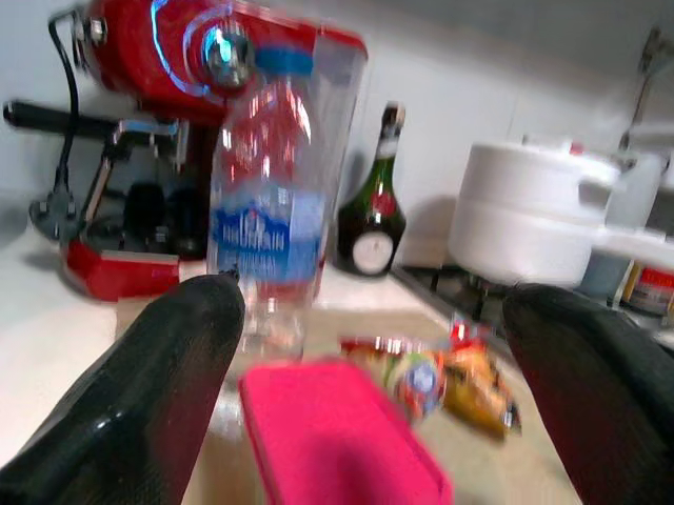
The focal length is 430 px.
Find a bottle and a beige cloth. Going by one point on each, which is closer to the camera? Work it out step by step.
Bottle: pixel (268, 181), depth ≈ 20.3 cm
Beige cloth: pixel (518, 470), depth ≈ 26.1 cm
Comparison: 20.3 < 26.1
Answer: bottle
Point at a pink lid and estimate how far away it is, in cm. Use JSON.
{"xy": [333, 442], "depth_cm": 16.1}
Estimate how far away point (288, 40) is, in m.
0.363
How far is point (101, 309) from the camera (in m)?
0.362
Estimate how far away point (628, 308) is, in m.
0.698
